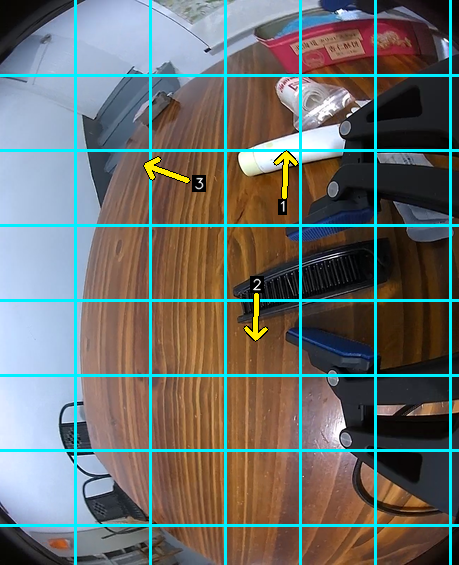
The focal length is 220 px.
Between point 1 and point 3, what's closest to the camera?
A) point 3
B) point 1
B
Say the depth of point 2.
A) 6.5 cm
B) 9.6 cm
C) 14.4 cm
C
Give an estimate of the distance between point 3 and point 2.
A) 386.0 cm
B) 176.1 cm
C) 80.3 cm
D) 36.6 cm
D
